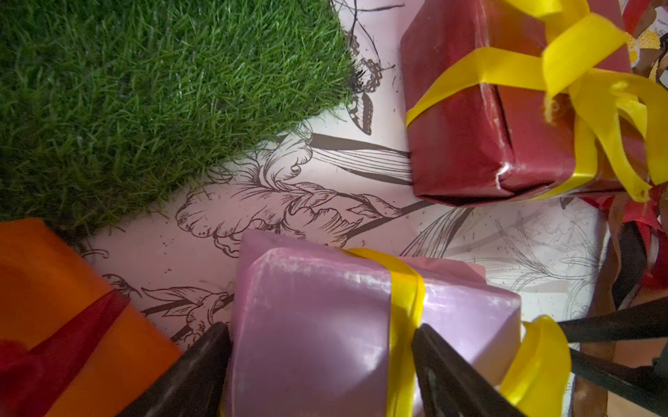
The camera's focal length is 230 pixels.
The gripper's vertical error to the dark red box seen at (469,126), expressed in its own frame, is 6.5 cm up.
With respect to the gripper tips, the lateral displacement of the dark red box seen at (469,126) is 8.3 cm right.
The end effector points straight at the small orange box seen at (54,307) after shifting 10.1 cm left and 1.6 cm up.
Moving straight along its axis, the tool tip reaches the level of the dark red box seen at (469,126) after 7.4 cm.
